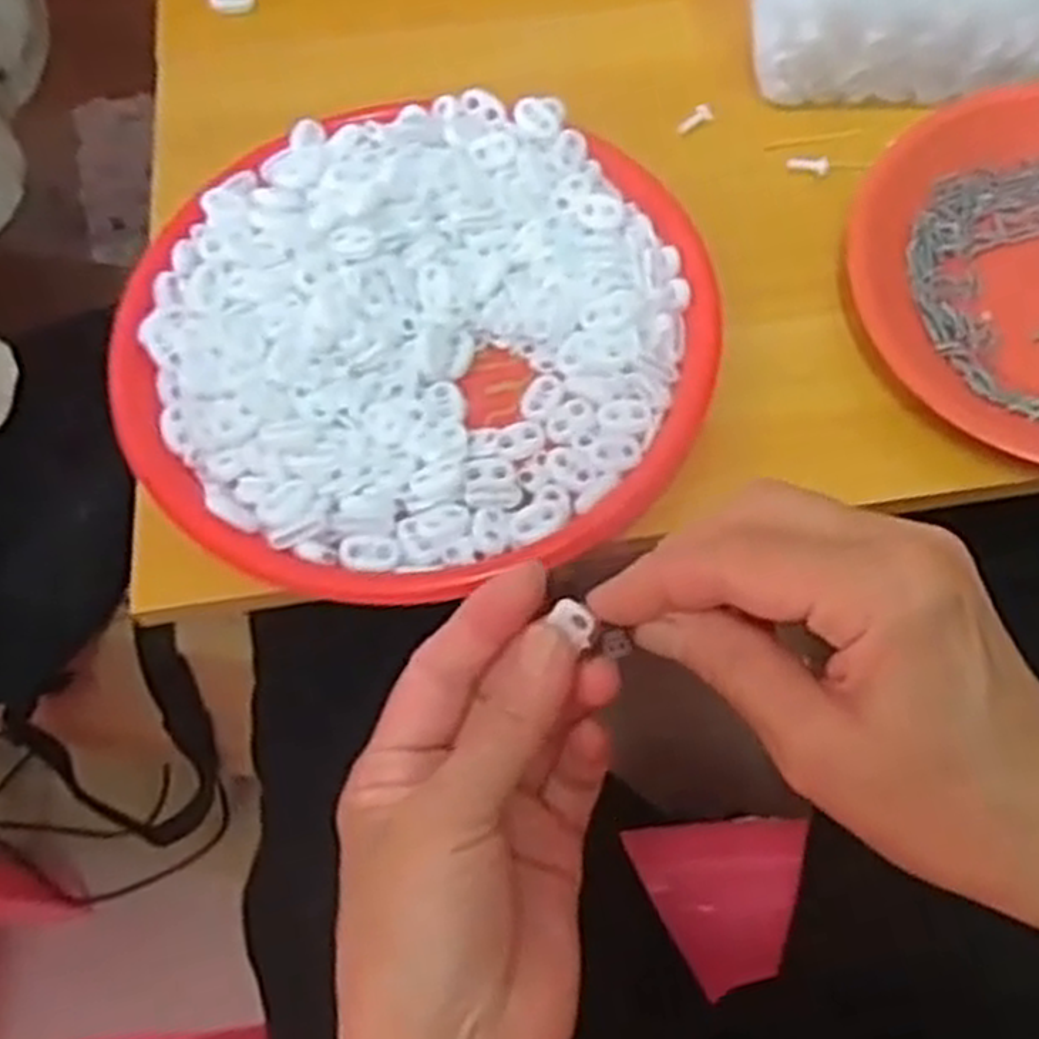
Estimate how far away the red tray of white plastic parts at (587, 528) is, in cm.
46.7
